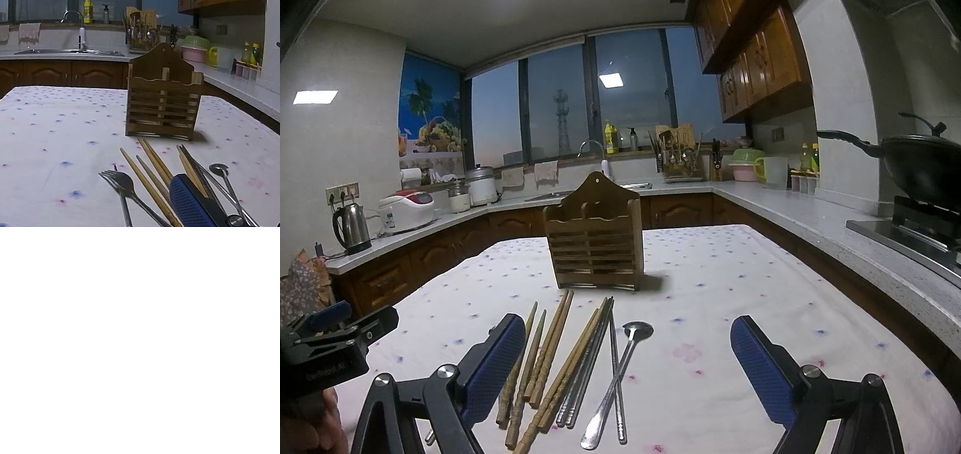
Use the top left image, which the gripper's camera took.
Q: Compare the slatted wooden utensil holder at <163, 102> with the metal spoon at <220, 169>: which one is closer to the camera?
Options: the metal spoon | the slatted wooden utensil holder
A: the metal spoon
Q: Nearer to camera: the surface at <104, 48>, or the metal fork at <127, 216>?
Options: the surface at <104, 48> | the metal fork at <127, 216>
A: the metal fork at <127, 216>
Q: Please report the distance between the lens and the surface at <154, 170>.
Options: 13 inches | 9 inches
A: 13 inches
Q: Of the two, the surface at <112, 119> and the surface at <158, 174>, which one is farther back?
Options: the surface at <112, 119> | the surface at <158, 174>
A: the surface at <112, 119>
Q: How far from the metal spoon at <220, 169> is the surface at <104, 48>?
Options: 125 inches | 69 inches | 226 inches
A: 69 inches
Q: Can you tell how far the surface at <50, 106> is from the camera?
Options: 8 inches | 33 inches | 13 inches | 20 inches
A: 20 inches
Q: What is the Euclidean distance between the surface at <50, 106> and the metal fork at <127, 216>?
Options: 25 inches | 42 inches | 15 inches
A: 15 inches
